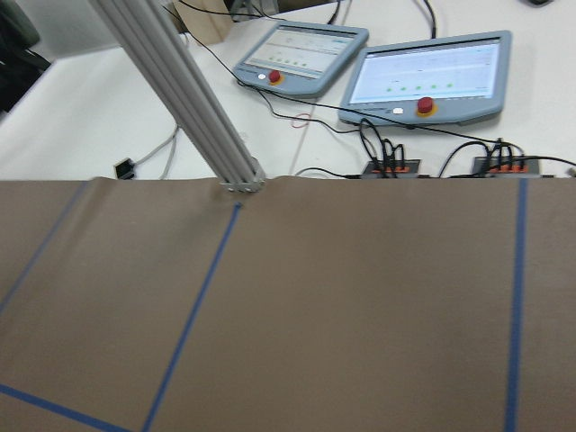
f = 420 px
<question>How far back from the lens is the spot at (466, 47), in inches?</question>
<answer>From the viewpoint of this photo, the spot at (466, 47) is 32.0 inches away.</answer>
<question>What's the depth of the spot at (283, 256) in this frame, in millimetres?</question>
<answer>The spot at (283, 256) is at a depth of 583 millimetres.</answer>
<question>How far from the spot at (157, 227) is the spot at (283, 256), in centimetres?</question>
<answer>The spot at (283, 256) and the spot at (157, 227) sit about 24.8 centimetres from each other.</answer>
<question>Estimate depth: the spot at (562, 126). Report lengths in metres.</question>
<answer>The distance between the lens and the spot at (562, 126) is 0.656 metres.</answer>
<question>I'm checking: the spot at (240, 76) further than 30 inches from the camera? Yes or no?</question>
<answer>Yes.</answer>
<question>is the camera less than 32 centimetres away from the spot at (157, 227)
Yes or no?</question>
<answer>No.</answer>
